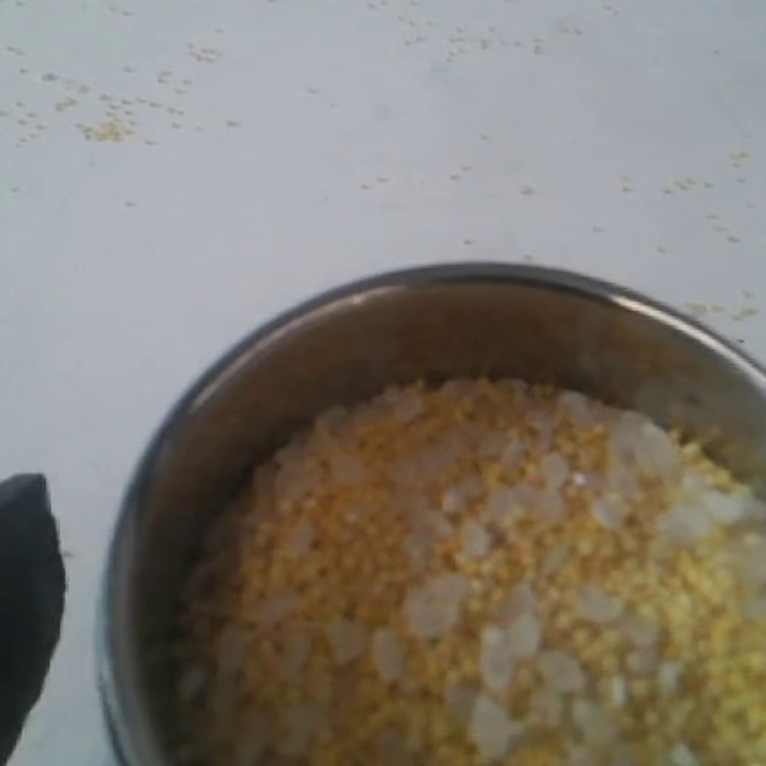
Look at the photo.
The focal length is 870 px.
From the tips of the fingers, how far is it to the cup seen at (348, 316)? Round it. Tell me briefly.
Measured at the fingertips, my distance to the cup seen at (348, 316) is 4 cm.
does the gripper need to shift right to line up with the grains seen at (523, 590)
Yes.
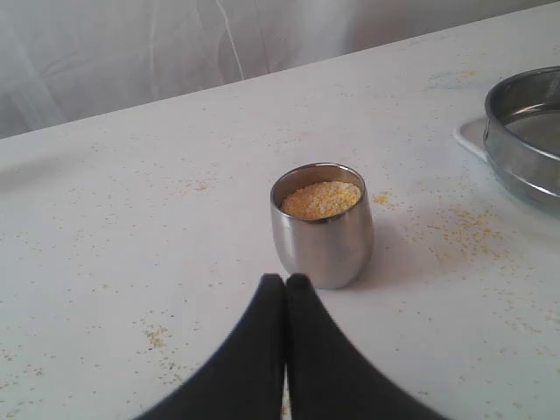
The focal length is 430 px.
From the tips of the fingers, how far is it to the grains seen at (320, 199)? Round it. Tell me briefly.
Measured at the fingertips, my distance to the grains seen at (320, 199) is 19 cm.
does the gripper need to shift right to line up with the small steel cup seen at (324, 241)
Yes.
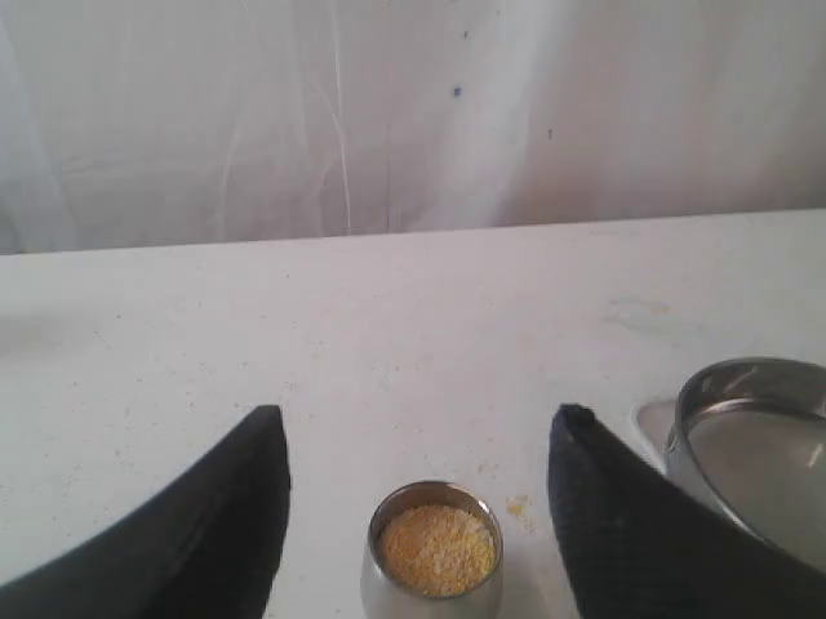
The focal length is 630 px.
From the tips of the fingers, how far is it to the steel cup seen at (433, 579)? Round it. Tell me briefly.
Measured at the fingertips, my distance to the steel cup seen at (433, 579) is 21 cm.
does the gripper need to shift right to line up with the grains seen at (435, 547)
Yes.
